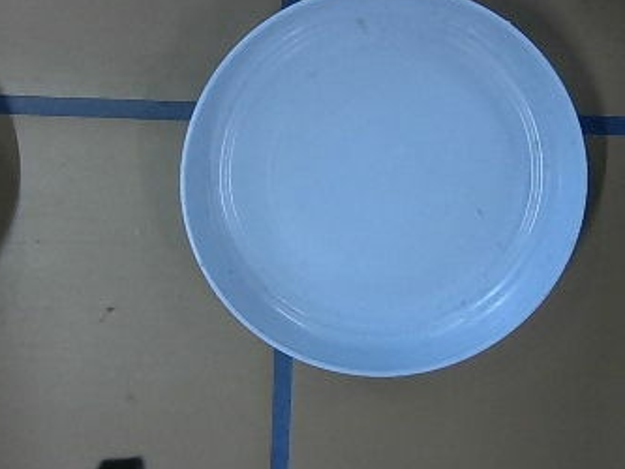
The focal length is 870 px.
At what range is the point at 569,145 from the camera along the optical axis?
42.1cm

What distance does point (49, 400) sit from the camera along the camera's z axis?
19.64 inches

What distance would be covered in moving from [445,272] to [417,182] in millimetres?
51

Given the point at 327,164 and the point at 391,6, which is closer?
the point at 391,6

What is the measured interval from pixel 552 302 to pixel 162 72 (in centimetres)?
24.0

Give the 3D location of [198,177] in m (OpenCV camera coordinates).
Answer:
(-0.057, -0.029, 0.435)

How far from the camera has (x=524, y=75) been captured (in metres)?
0.417

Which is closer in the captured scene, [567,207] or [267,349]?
[567,207]

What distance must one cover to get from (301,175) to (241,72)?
0.206 ft

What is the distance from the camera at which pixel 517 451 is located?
494mm

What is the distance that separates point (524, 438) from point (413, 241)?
0.133 m

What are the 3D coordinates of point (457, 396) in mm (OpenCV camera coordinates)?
(80, 89, 486)

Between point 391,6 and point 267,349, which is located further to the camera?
point 267,349

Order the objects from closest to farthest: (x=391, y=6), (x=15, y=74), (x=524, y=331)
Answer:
(x=391, y=6) → (x=15, y=74) → (x=524, y=331)

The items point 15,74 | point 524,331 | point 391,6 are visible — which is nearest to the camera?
point 391,6

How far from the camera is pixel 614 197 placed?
44.8 centimetres

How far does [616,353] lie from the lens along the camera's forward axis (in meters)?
0.474

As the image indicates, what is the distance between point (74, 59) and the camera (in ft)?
1.445

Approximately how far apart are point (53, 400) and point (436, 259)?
226mm

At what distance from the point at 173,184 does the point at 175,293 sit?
0.060 meters

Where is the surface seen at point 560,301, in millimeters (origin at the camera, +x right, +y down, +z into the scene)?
(133, 36, 467)

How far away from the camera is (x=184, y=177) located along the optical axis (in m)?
0.430

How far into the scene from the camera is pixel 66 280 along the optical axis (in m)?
0.477
